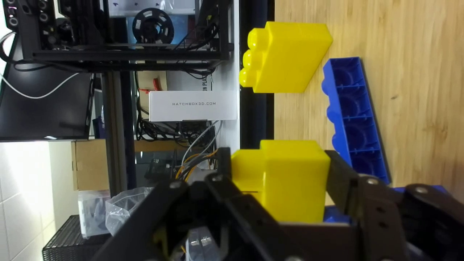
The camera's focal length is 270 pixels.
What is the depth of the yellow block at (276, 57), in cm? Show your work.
Physical span ≈ 10.3 cm
Opposite edges: (243, 56), (321, 59)
Span in pixels = sqrt((321 - 243)^2 + (59 - 56)^2) = 78 px
Distance from the camera = focal length * physical span / span in pixels = 270 * 10.3 / 78 = 35.7 cm
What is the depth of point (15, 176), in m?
2.480
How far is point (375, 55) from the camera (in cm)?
25.9
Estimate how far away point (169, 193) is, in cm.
10.9
